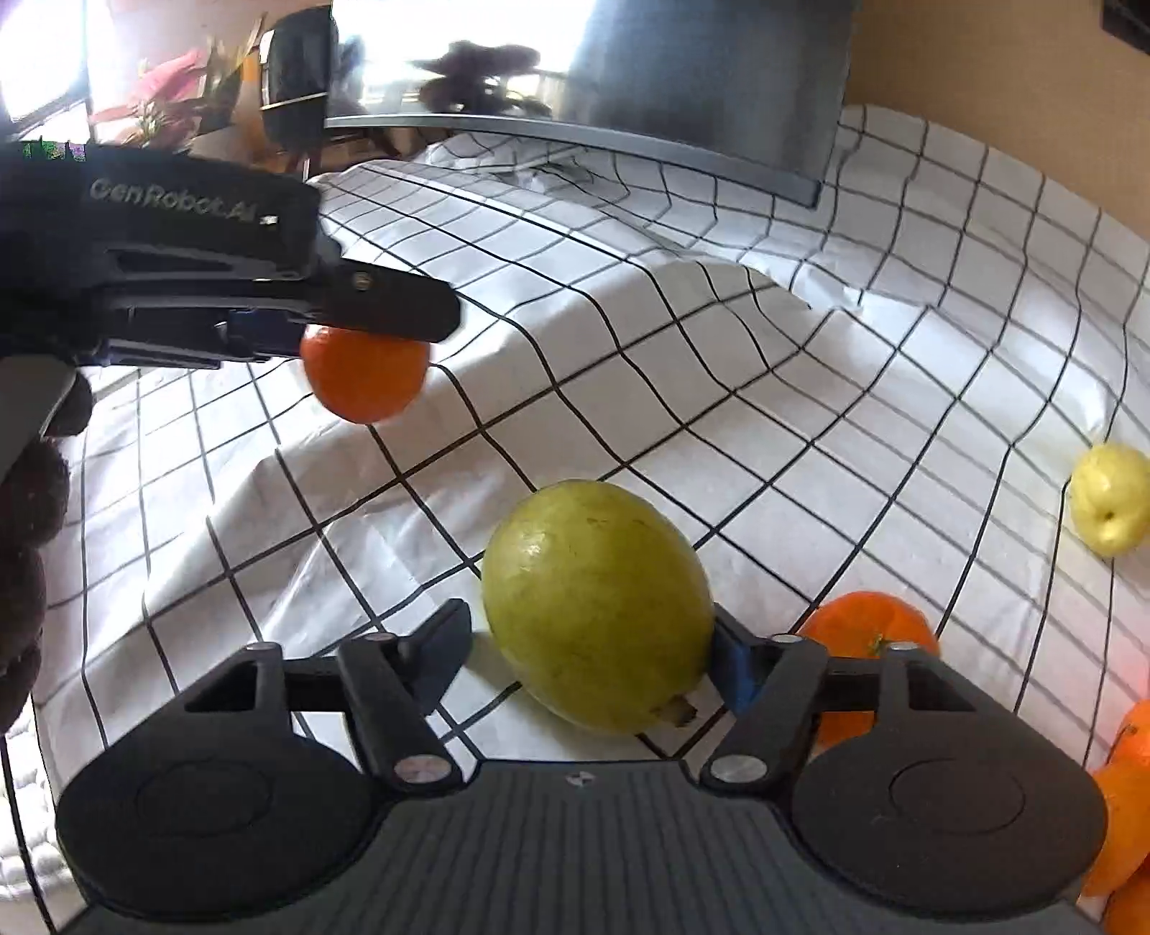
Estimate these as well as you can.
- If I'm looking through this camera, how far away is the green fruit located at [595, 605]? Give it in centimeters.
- 10.4 cm
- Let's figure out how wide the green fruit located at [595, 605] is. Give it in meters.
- 0.052 m
